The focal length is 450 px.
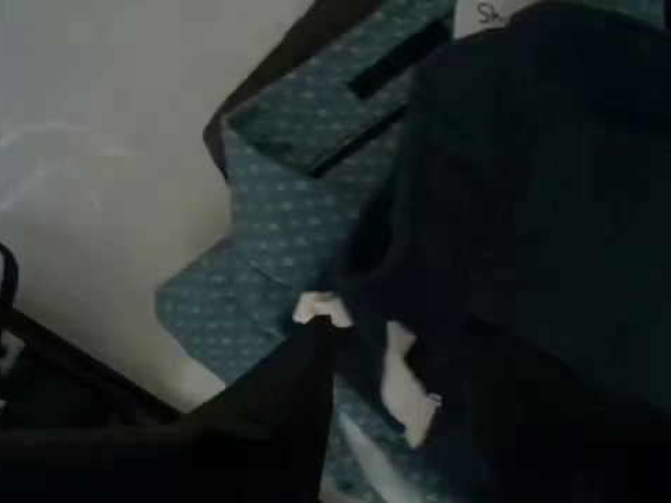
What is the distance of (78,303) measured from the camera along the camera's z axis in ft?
0.880

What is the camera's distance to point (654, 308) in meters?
0.197

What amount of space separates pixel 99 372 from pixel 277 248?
6.42 inches

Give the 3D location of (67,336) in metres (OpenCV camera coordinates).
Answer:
(-0.156, 0.050, 0.273)

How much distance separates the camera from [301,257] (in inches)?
7.19

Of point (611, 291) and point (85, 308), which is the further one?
point (85, 308)

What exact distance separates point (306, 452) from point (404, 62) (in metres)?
0.164

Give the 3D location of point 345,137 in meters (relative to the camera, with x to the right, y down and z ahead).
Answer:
(0.005, -0.047, 0.189)

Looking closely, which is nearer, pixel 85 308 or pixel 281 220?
pixel 281 220

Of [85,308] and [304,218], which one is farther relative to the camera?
[85,308]

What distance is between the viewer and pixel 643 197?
0.183 m

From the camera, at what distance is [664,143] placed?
7.00 inches

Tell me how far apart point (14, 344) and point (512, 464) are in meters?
0.282

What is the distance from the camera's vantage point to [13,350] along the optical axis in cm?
26.4

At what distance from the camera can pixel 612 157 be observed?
177 mm

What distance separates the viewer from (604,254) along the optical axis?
0.617ft

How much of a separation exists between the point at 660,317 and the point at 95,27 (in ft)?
1.006
